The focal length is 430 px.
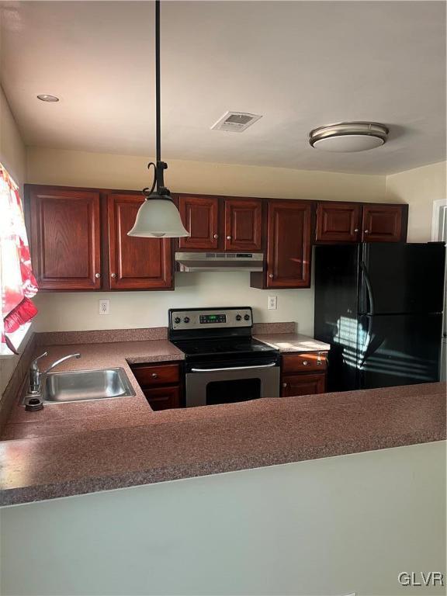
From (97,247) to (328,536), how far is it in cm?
246

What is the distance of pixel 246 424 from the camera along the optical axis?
1209 millimetres

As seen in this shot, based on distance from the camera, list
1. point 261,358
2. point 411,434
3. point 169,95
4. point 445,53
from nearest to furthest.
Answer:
1. point 411,434
2. point 445,53
3. point 169,95
4. point 261,358

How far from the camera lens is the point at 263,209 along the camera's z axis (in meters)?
3.51

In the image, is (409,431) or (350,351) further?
(350,351)

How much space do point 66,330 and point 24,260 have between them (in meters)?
0.99

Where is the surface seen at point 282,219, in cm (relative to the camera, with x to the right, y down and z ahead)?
(48, -65, 356)

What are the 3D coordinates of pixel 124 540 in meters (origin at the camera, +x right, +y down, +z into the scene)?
(-0.24, 0.58, 1.04)

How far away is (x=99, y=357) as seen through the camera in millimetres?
2961

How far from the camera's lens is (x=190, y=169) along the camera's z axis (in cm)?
360

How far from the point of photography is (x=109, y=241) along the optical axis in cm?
314

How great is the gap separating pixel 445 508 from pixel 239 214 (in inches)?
99.8

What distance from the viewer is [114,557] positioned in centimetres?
103

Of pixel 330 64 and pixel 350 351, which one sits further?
pixel 350 351

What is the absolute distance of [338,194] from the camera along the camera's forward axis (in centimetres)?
405

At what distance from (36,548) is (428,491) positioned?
112 centimetres

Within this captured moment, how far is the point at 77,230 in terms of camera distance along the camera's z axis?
120 inches

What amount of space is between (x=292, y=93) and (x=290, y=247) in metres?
1.66

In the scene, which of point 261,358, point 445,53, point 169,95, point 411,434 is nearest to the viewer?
point 411,434

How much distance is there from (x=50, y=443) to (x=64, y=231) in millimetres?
2250

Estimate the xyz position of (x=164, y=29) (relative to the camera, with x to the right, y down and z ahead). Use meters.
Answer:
(-0.20, -0.92, 1.48)

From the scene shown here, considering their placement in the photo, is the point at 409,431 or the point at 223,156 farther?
the point at 223,156

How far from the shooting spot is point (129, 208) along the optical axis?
3.15m
